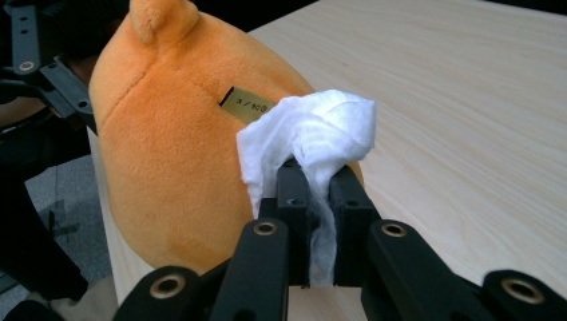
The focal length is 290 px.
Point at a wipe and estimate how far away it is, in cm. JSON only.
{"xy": [314, 134], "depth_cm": 9.2}
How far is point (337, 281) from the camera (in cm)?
7.8
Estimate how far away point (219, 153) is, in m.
0.101
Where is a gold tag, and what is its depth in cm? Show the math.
Position in the image: (246, 104)
Edge pixels: (237, 117), (252, 94)
Span in the image = sqrt((252 - 237)**2 + (117 - 94)**2) = 27 px
True span ~ 1.1 cm
Distance = focal length * true span / span in the image = 290 * 1.1 / 27 = 11.8 cm
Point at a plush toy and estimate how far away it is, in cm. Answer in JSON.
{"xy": [167, 154], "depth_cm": 11.9}
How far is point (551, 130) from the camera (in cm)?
25.7
